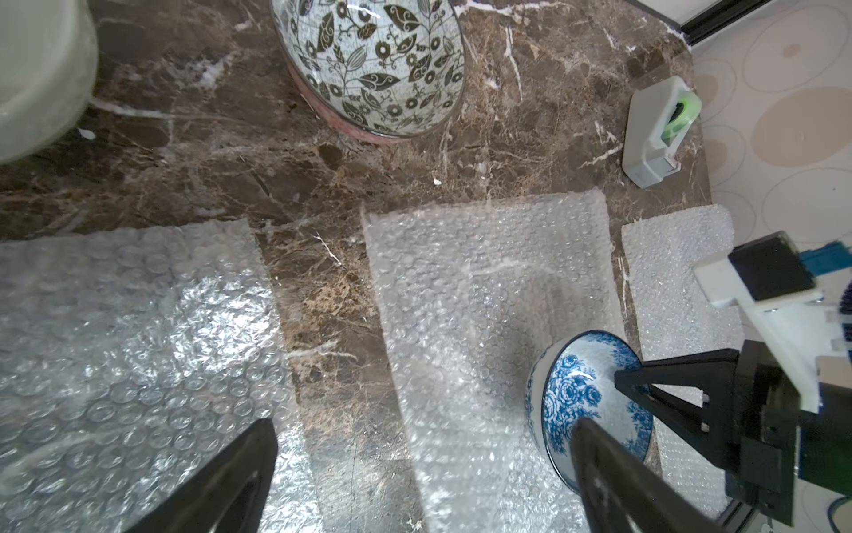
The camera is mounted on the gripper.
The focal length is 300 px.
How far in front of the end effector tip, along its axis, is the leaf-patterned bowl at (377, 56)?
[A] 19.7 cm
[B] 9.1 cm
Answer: A
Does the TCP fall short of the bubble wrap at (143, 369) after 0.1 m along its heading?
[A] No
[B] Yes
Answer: A
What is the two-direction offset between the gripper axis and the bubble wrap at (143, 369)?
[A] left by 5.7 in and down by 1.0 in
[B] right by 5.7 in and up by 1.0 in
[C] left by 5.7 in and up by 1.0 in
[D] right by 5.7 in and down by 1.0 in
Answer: A
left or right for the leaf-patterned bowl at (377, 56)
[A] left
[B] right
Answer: A
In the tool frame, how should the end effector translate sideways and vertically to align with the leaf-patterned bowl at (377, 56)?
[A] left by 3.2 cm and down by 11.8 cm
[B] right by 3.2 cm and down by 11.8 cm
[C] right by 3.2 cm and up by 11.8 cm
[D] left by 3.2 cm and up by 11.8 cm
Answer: D
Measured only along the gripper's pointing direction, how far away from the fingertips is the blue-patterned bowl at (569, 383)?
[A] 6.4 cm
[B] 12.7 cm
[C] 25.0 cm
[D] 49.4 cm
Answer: B
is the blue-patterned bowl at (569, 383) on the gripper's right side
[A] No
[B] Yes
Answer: B
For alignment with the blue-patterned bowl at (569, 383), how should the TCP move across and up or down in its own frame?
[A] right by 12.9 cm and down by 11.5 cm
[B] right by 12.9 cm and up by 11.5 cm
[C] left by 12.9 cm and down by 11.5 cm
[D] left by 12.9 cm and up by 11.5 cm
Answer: A
